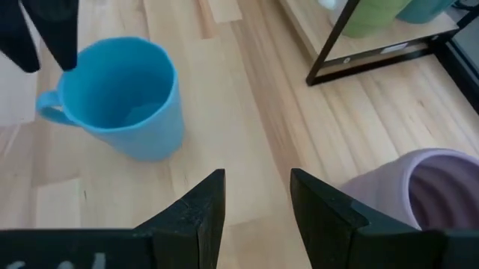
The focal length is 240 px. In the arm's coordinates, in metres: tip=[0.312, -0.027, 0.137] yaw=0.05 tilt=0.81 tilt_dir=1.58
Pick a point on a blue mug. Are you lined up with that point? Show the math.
Blue mug: pixel (115, 96)
Where the gripper would land if lowered vertically: (241, 218)
Offset right in the picture ≈ -0.127 m
Offset up in the picture ≈ 0.109 m
Picture right, in the arm's axes = (cos(yaw), sin(yaw)) = (cos(0.05), sin(0.05)) = (0.999, 0.050)
Picture up, in the arm's axes = (-sin(yaw), cos(yaw)) = (-0.050, 0.999)
Move = offset right * picture right + offset up * picture up = -0.127 * (0.999, 0.050) + 0.109 * (-0.050, 0.999) = (-0.132, 0.103) m
Goal = tip + move = (0.312, -0.027) + (-0.132, 0.103) = (0.180, 0.076) m
Distance to move = sqrt((-0.132)^2 + 0.103^2) = 0.167 m
Lined up (within 0.02 m)? 0.167 >= 0.02, so no
